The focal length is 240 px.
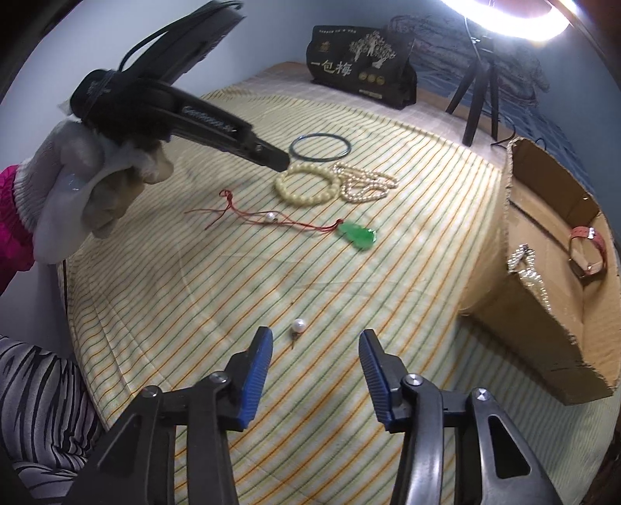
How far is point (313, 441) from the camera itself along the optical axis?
11.3 cm

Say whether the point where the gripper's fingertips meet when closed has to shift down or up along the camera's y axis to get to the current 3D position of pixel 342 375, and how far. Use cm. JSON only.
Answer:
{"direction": "down", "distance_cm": 2.6}

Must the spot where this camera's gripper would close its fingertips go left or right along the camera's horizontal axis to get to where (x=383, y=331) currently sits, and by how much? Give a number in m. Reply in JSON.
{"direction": "right", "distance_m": 0.044}

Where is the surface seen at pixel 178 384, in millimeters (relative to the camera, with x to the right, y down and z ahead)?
(-94, 79, 133)

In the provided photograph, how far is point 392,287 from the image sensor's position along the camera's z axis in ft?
0.522

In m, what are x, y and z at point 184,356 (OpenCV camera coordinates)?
(-0.091, 0.061, 0.143)

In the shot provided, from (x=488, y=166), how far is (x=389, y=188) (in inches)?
6.92

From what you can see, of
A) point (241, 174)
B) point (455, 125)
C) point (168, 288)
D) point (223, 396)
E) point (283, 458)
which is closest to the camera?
point (223, 396)

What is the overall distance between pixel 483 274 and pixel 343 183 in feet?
0.482

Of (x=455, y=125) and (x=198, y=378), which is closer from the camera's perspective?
(x=198, y=378)

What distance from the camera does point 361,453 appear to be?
10.7 centimetres

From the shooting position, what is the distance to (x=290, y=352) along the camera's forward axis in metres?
0.142

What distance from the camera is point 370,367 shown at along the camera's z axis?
0.092 meters

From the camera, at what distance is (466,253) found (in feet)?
0.552

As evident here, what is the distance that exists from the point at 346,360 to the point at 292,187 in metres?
0.160

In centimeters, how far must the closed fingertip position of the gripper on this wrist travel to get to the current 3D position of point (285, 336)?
2.7

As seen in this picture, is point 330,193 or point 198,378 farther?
point 330,193

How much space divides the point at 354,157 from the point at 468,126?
224 mm

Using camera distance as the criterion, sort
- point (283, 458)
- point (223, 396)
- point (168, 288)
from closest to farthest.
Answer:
1. point (223, 396)
2. point (283, 458)
3. point (168, 288)

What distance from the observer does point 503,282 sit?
94mm

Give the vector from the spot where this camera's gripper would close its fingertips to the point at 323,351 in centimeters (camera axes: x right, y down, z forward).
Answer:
(0.5, 1.4, 1.2)

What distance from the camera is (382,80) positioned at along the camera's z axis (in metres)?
0.296

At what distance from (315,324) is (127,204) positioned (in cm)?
16.3

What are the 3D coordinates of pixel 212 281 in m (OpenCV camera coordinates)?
(-0.078, 0.009, 0.172)

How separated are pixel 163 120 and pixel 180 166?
19.9 cm

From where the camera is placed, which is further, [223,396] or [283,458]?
[283,458]

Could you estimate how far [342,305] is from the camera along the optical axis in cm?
15.6
